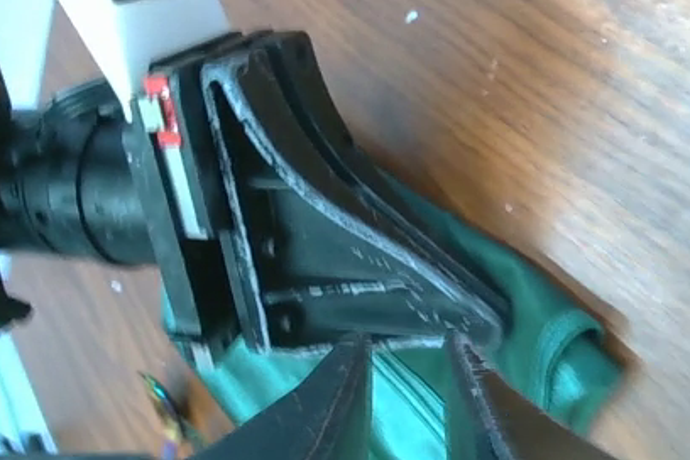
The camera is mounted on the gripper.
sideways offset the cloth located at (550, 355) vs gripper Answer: The left-right offset of the cloth with respect to the end effector is 0.045 m right.
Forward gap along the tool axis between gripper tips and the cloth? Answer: To be level with the cloth, the gripper must still advance 0.028 m.
